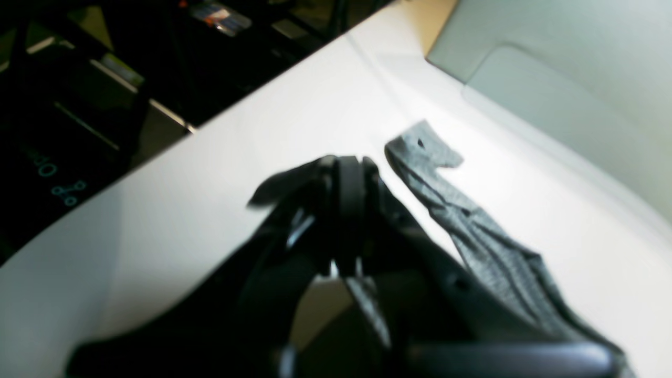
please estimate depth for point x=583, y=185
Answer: 552 mm or so.
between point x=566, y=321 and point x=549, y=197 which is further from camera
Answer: Point x=549, y=197 is more distant.
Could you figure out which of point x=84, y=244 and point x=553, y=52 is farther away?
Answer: Point x=553, y=52, by depth.
